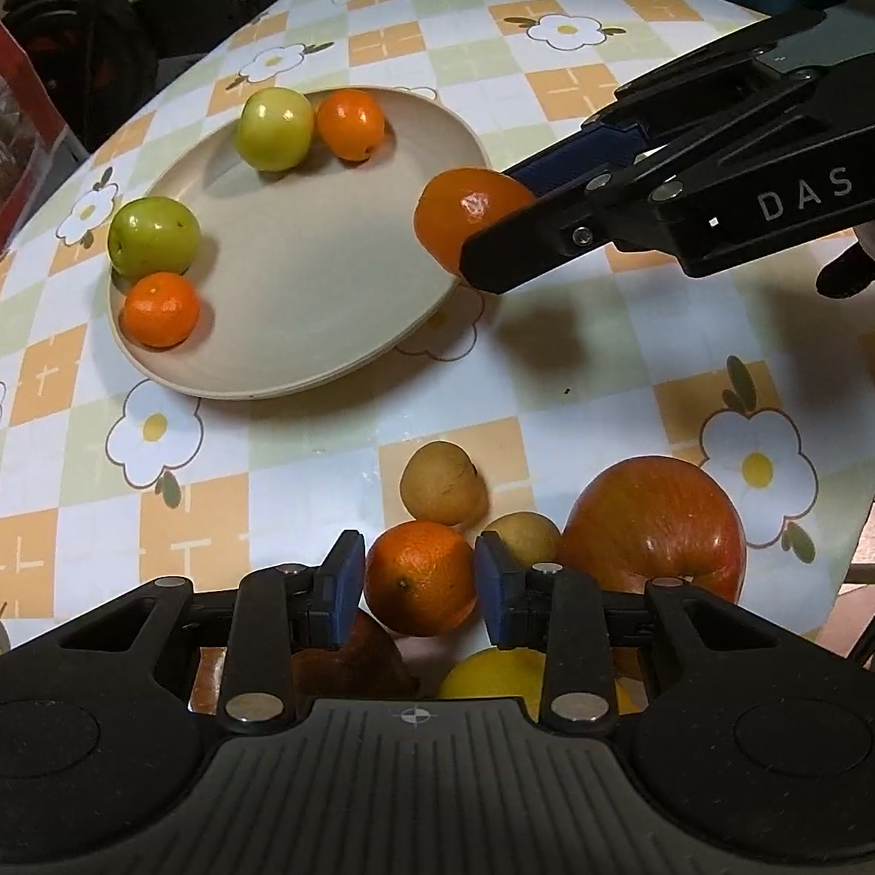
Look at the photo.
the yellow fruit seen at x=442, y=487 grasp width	26 mm
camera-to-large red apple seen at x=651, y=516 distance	134 mm
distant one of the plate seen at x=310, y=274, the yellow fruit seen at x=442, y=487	the plate
